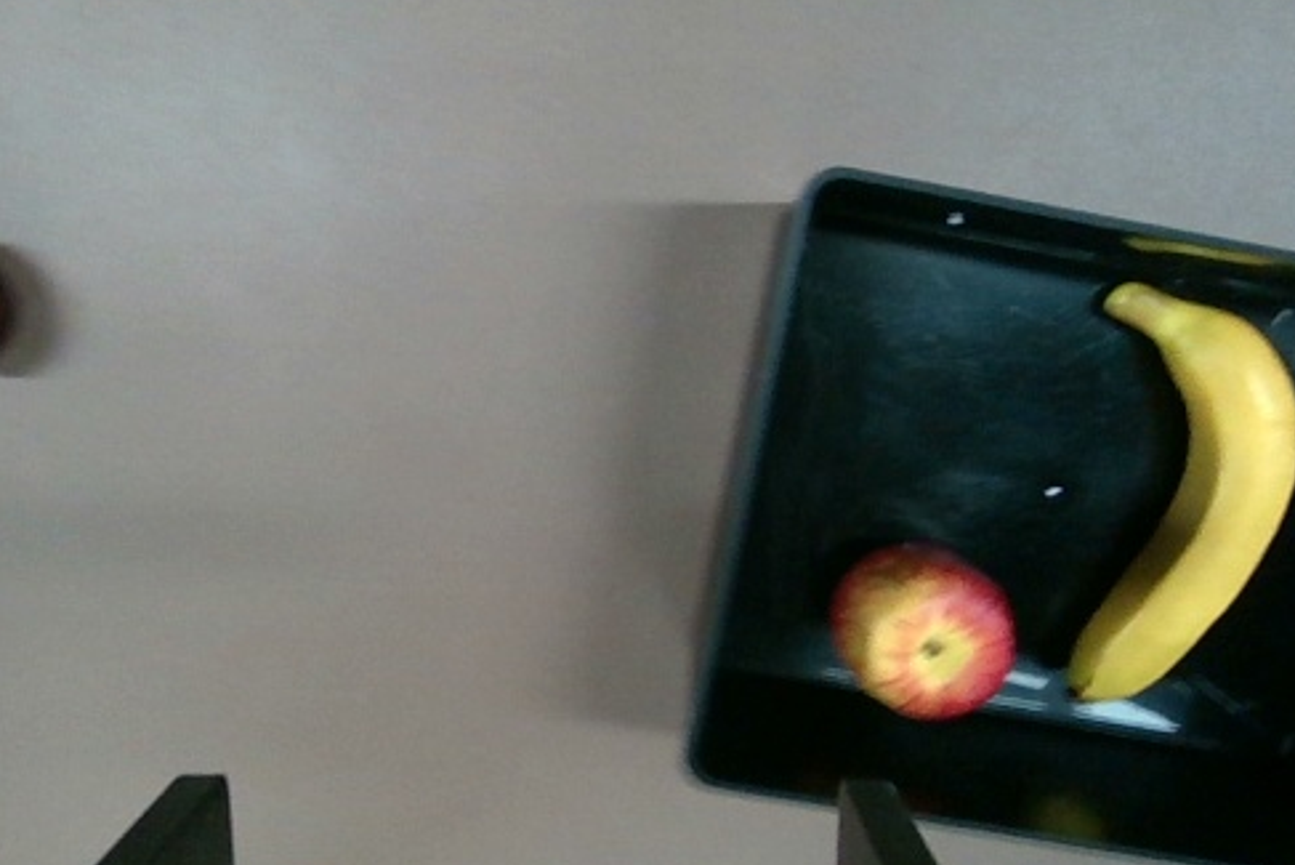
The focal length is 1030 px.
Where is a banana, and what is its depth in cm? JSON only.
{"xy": [1203, 554], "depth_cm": 44.5}
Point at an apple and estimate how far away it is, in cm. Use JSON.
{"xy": [924, 626], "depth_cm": 42.6}
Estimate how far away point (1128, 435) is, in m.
0.471
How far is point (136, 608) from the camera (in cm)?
50.4
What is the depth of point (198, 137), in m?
0.455
